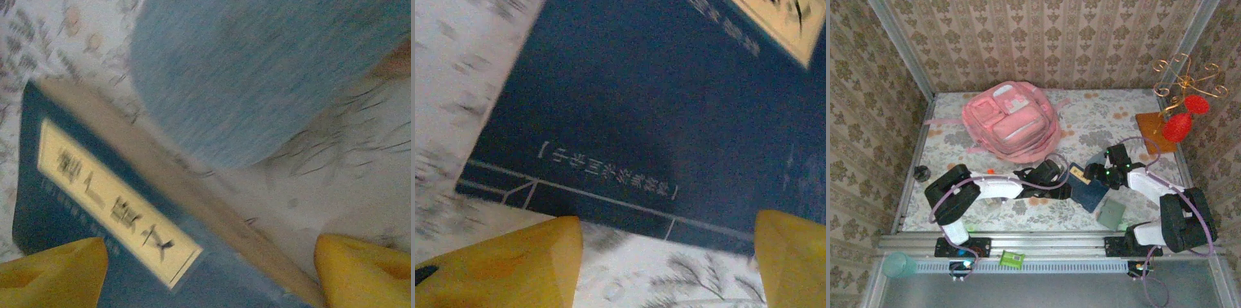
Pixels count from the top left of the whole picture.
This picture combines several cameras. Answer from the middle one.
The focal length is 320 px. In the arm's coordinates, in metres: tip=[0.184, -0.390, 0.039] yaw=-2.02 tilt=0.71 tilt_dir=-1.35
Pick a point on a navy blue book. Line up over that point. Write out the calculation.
Navy blue book: at (668, 96)
Going straight down, the gripper lands at: (639, 212)
Gap right in the image ~ 0.008 m
Gap up in the image ~ 0.038 m
Image right, in the arm's axes = (cos(yaw), sin(yaw)) = (cos(-2.02), sin(-2.02)) = (-0.434, -0.901)
Image up, in the arm's axes = (-sin(yaw), cos(yaw)) = (0.901, -0.434)
Move = gap right * image right + gap up * image up = 0.008 * (-0.434, -0.901) + 0.038 * (0.901, -0.434) = (0.031, -0.024) m
New position = tip + move = (0.184, -0.390) + (0.031, -0.024) = (0.215, -0.414) m
Length of the move = sqrt(0.031**2 + (-0.024)**2) = 0.039 m
Lined up already (within 0.02 m)? 0.039 >= 0.02, so no
